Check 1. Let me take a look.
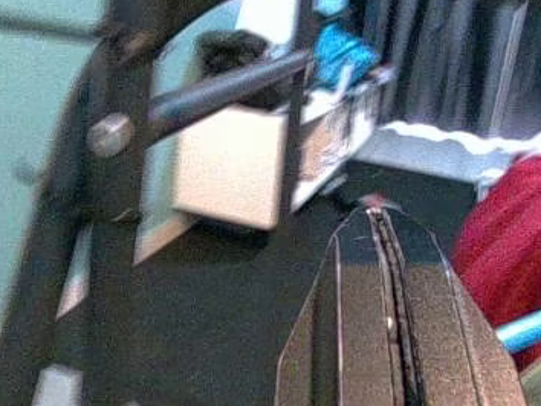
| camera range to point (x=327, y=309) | 8.3 centimeters. |
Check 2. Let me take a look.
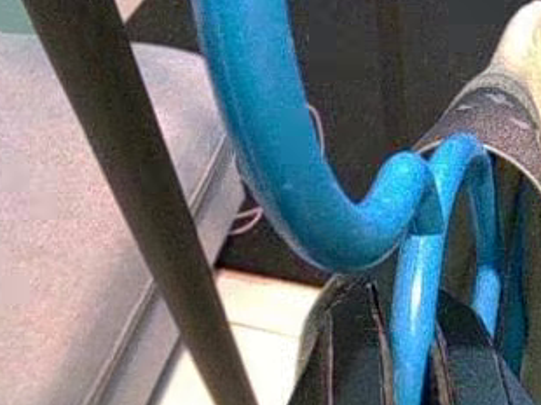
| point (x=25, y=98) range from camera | 75.9 centimeters. |
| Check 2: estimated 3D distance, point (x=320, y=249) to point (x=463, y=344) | 2.6 centimeters. |
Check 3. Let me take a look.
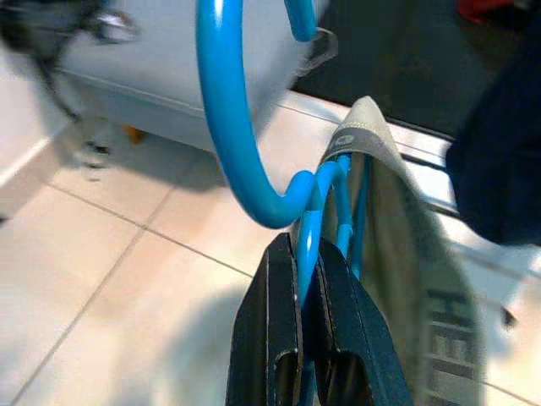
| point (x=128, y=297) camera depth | 78.7 centimeters. |
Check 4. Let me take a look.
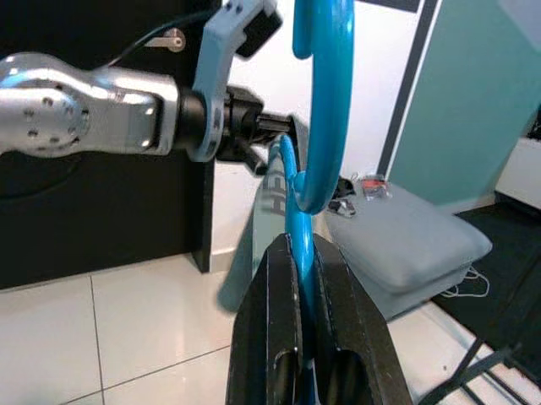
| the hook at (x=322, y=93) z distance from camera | 6.2 centimeters. |
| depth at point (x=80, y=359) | 96.9 centimeters. |
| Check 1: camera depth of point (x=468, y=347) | 7.6 centimeters. |
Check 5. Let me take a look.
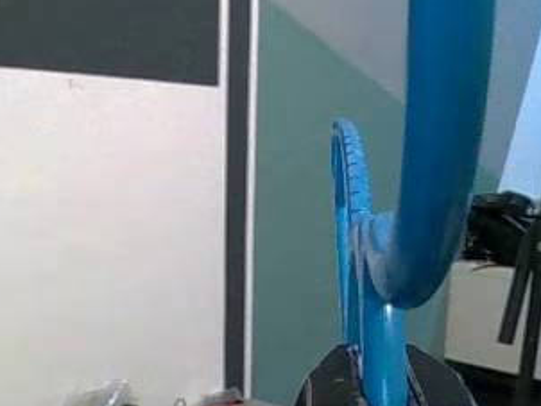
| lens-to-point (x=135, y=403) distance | 138.4 centimeters. |
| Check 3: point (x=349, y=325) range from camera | 6.8 centimeters. |
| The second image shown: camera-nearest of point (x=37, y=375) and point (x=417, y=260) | Point (x=417, y=260). |
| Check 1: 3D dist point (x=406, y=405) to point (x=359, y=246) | 2.6 centimeters. |
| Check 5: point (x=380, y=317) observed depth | 8.5 centimeters. |
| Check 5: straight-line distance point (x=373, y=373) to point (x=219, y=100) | 143.5 centimeters. |
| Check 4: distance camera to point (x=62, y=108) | 24.0 centimeters. |
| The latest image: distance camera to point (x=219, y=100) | 149.7 centimeters. |
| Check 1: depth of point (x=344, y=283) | 8.4 centimeters. |
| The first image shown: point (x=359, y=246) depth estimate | 9.1 centimeters. |
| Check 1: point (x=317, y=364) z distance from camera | 7.7 centimeters. |
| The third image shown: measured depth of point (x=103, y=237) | 86.2 centimeters. |
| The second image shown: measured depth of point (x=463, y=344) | 8.2 centimeters. |
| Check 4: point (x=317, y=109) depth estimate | 6.3 centimeters. |
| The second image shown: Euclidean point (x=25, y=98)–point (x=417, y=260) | 73.6 centimeters. |
